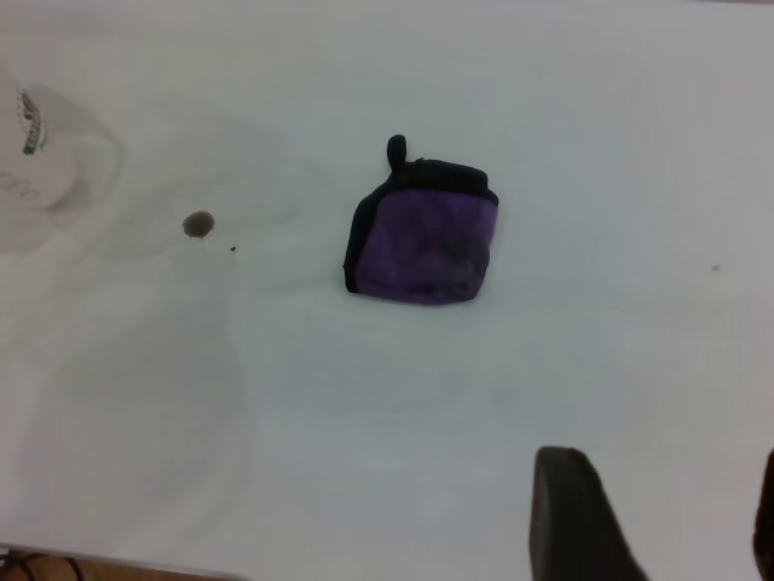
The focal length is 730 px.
Does the rag stretch wider than 80 mm? (Y/N)
Answer: Y
Quick one: depth of the rag? Use mm.
Answer: 552 mm
In three-dimensional space, how far apart are the rag at (423,236) and the stain at (196,223)? Use mm.
Answer: 186 mm
